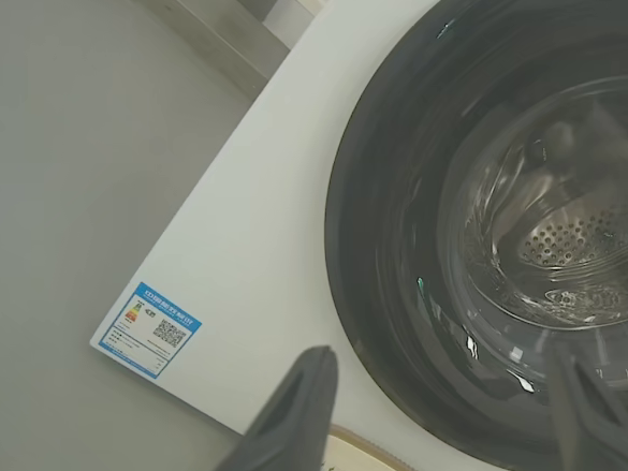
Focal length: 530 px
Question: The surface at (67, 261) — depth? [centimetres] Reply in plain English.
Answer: The surface at (67, 261) lies at roughly 70.3 cm from the camera.

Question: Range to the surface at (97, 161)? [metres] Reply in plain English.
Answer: In camera coordinates, the surface at (97, 161) has a depth of 0.864 m.

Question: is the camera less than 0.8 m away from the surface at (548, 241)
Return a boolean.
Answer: true

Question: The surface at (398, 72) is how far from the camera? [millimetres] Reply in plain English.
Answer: Along the camera's viewing axis, the surface at (398, 72) is 380 mm out.

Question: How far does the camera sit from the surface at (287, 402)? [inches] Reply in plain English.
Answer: From the lens, the surface at (287, 402) is about 3.5 in away.

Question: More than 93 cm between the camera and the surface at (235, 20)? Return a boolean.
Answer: true

